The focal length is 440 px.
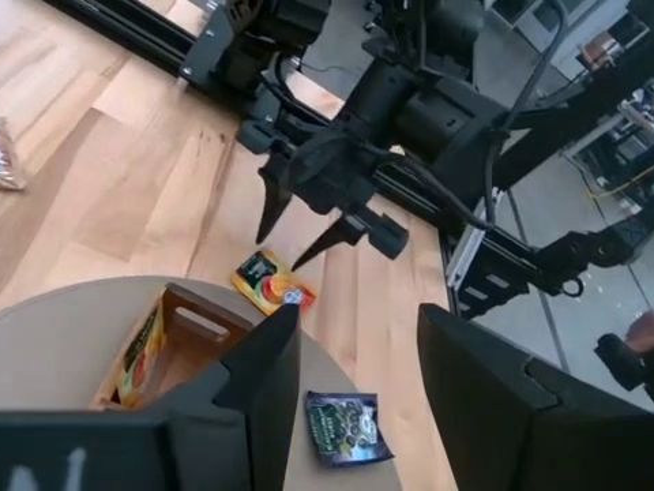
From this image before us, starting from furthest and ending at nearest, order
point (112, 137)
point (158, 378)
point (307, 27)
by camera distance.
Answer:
1. point (307, 27)
2. point (112, 137)
3. point (158, 378)

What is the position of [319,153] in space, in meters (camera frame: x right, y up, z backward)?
(-0.006, 0.070, -0.336)

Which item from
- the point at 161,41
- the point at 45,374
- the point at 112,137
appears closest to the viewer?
the point at 45,374

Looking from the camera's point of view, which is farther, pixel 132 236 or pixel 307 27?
pixel 307 27

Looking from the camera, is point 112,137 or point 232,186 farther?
point 232,186

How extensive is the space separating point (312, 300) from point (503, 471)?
38.0cm

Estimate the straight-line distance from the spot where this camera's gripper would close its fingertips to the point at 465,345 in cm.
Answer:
3.5

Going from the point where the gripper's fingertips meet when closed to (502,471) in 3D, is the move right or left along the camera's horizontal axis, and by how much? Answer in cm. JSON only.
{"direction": "right", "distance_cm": 1.8}

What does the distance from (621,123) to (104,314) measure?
5584 millimetres

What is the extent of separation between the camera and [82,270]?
329mm

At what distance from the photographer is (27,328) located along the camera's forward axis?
0.940ft

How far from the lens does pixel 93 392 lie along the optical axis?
28.8 cm

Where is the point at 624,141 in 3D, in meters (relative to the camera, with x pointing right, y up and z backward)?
(3.134, 1.096, -4.654)

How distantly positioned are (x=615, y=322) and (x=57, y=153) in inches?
141.30

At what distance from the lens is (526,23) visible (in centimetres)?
482.6

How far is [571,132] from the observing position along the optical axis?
1.773ft

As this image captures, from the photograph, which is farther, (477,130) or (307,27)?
(307,27)

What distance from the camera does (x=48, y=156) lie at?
1.203 ft

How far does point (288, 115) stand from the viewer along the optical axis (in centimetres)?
57.1

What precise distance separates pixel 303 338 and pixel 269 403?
34.6 cm

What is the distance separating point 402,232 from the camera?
1.268 feet

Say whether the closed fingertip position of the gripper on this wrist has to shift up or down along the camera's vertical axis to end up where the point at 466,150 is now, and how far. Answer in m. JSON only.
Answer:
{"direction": "up", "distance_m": 0.087}

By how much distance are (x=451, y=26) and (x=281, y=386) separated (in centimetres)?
32.4

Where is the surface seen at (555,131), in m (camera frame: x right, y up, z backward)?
(0.281, 0.140, -0.546)

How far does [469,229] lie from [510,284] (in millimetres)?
187

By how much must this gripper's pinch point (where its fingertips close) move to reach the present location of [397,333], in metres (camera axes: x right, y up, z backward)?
(0.070, -0.079, -0.387)

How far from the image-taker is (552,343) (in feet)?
8.021
